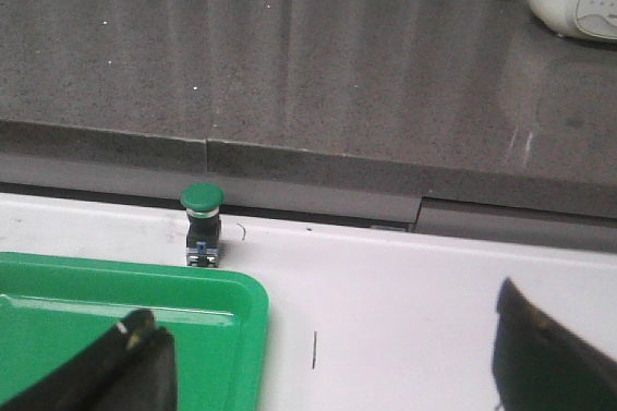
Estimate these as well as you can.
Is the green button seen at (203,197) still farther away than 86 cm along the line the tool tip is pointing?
no
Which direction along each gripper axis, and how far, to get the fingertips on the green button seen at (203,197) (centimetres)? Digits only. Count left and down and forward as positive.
(11.0, 9.9, 35.3)
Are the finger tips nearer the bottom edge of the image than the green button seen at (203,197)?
yes
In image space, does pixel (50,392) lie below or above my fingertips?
below
